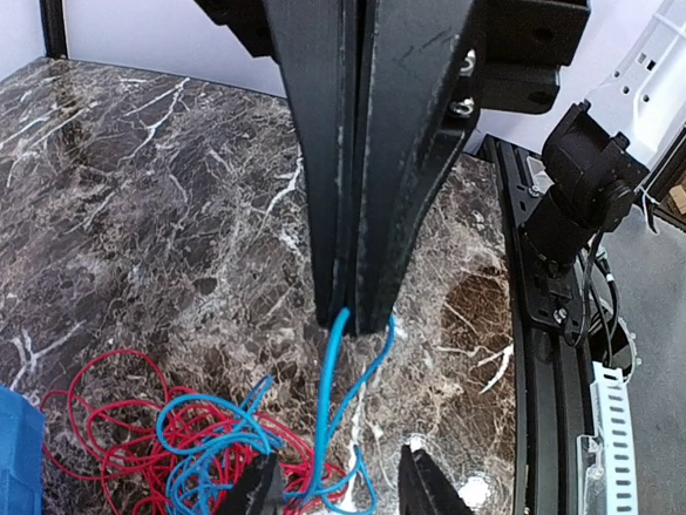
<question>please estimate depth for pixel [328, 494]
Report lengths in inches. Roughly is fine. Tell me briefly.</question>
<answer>Pixel [328, 494] lies at roughly 8 in from the camera.</answer>
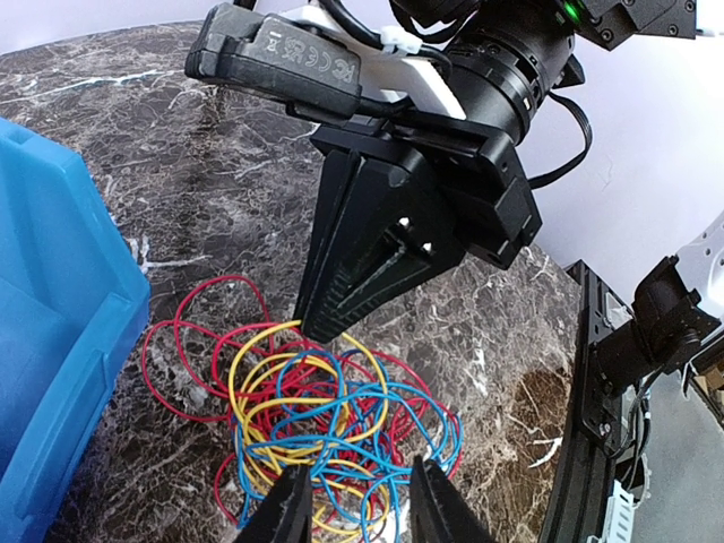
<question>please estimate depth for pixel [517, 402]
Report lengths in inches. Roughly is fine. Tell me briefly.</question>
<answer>Pixel [517, 402] lies at roughly 11 in from the camera.</answer>
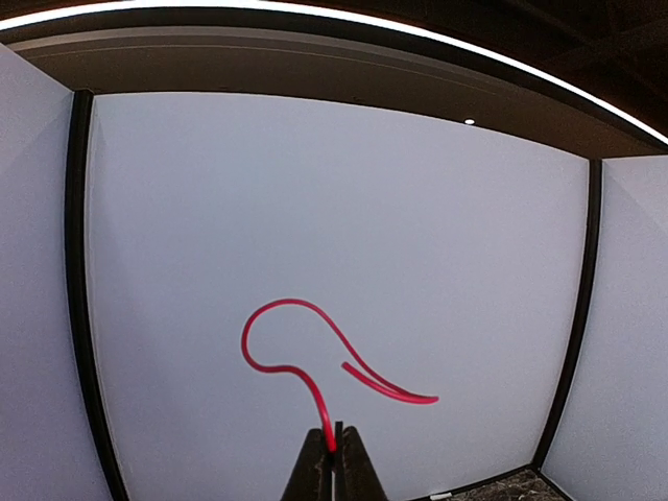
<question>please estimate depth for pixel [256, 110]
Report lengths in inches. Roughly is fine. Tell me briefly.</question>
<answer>Pixel [256, 110] lies at roughly 23 in from the camera.</answer>
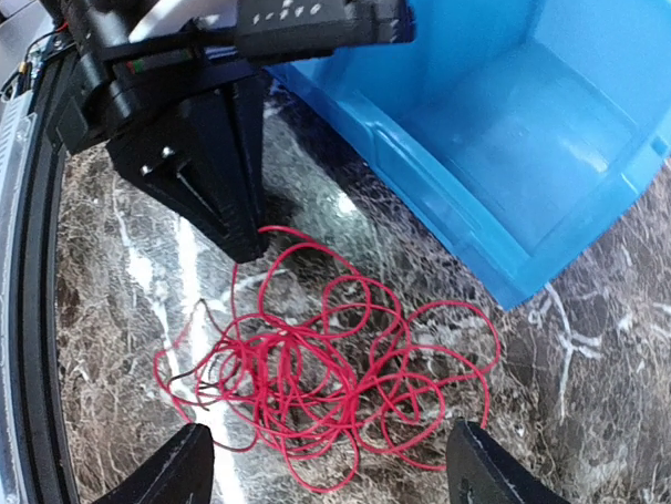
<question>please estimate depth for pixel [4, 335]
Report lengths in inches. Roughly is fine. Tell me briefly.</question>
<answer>Pixel [4, 335] lies at roughly 9 in from the camera.</answer>
